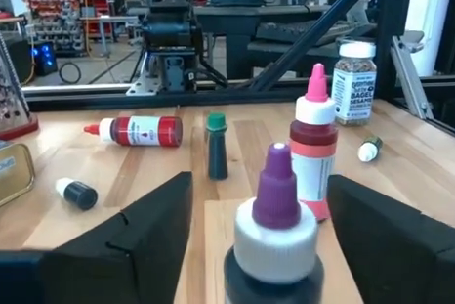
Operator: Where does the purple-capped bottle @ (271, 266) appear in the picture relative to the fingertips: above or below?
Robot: The purple-capped bottle @ (271, 266) appears below the fingertips in the picture.
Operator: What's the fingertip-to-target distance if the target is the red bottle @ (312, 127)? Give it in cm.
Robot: Around 12.2 centimeters, I'd say.
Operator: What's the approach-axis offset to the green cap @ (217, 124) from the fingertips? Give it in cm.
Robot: Approximately 18.0 centimeters.
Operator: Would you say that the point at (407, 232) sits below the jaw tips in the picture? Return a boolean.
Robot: True.
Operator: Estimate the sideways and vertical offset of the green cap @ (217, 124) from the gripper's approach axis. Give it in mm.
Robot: It's 25 millimeters left and 39 millimeters down in the gripper's frame.
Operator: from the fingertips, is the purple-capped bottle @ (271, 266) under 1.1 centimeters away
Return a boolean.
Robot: False
